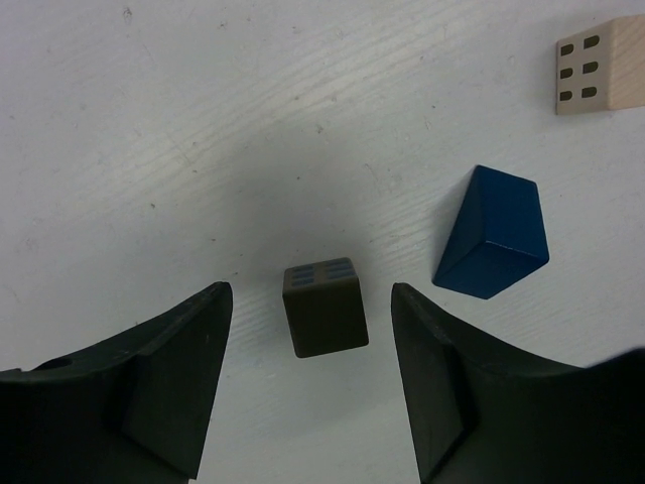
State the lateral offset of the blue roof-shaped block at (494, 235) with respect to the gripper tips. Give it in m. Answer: 0.072 m right.
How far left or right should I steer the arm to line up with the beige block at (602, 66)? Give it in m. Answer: 0.106 m right.
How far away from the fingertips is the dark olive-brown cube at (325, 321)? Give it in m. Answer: Roughly 0.009 m.
